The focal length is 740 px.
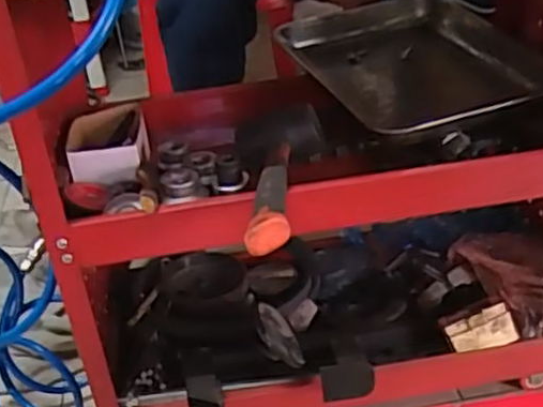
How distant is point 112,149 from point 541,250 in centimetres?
60.1

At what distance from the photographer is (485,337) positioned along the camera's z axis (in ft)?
3.23

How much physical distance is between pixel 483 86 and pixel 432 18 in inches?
6.98

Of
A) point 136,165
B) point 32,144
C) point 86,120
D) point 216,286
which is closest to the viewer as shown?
point 32,144

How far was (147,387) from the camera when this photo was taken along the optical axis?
3.202ft

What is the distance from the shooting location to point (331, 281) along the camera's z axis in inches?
46.25

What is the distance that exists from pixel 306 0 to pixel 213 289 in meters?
0.69

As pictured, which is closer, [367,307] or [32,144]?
[32,144]

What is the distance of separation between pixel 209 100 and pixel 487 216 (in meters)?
0.46

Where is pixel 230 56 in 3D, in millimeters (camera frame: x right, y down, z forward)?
(-73, -267, 1384)

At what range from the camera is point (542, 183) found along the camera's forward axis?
0.84m

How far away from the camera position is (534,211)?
3.559 ft

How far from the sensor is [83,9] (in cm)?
213.3

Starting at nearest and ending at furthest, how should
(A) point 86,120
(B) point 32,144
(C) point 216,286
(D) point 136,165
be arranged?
1. (B) point 32,144
2. (D) point 136,165
3. (A) point 86,120
4. (C) point 216,286

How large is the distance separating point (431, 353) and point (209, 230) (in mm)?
381

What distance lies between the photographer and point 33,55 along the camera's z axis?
1340 millimetres

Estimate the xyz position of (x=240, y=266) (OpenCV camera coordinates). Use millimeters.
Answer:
(-51, 104, 1217)

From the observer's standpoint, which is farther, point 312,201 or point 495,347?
point 495,347

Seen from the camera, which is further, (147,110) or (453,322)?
(147,110)

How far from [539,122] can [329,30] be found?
390 mm

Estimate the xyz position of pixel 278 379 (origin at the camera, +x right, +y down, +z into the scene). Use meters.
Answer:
(0.010, 0.238, 0.980)

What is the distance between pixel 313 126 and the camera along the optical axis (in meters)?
0.97

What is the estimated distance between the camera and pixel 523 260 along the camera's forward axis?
1.01 metres
